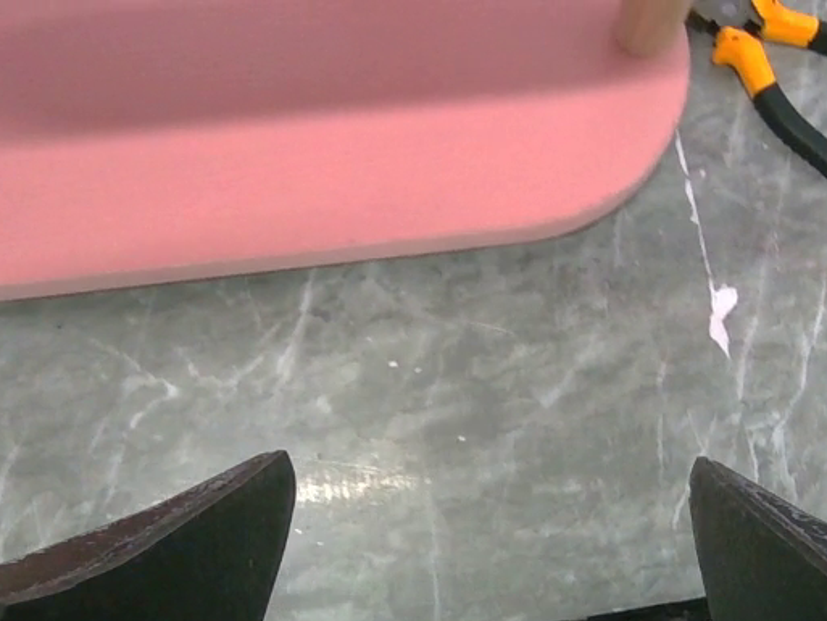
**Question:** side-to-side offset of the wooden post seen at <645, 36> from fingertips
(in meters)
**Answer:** right: 0.060 meters

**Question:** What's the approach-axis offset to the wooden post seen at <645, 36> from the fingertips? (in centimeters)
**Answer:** 23.3 centimeters

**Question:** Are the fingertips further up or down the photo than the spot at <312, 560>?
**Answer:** up

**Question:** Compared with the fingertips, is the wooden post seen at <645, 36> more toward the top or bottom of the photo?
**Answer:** top

